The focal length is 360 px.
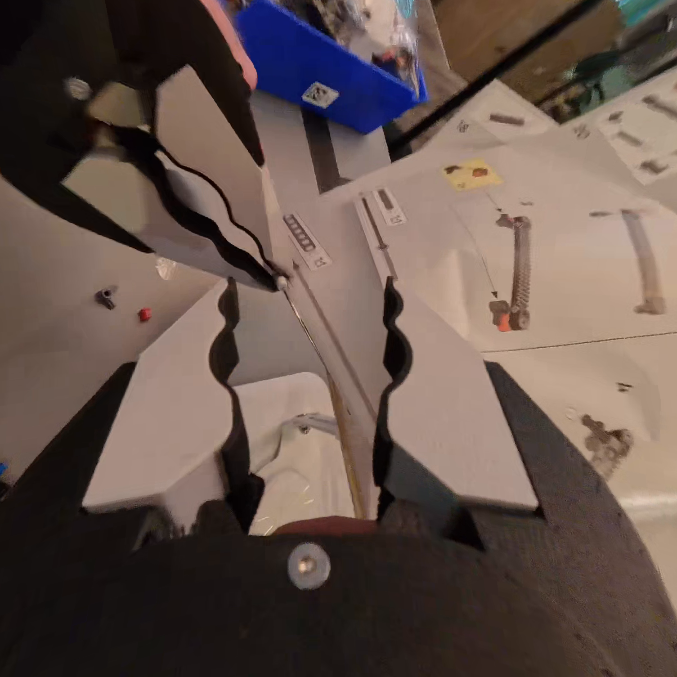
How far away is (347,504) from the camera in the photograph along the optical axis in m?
0.385

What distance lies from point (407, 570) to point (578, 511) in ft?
0.108

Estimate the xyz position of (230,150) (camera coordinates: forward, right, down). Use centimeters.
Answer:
(13.0, -4.1, -7.1)

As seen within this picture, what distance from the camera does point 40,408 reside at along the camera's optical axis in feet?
0.744

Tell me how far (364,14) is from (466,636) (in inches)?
19.76

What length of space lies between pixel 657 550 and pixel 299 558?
20.7 cm

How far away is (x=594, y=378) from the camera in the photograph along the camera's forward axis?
176 millimetres

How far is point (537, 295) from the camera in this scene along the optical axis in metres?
0.179

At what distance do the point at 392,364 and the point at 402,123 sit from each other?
2.348 metres

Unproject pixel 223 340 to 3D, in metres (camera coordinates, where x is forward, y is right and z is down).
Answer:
(0.098, -0.032, 0.000)

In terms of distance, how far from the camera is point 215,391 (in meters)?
0.081

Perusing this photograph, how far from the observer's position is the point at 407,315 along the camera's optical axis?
0.361ft

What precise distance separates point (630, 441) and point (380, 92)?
1.540ft

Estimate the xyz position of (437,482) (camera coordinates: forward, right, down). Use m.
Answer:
(0.068, 0.017, 0.025)

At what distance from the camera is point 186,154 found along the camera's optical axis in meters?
0.126

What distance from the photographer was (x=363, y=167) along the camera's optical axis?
53.6cm

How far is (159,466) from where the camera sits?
65 millimetres
